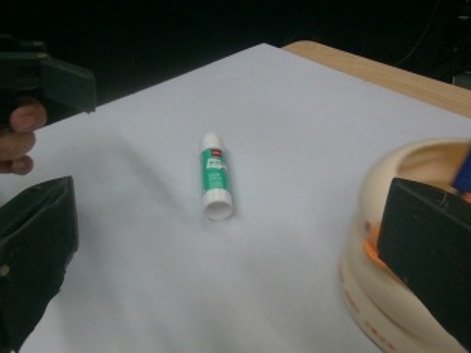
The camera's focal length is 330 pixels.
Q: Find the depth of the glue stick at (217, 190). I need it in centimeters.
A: 27.3 cm
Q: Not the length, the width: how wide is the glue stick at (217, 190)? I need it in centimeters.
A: 2.2 cm
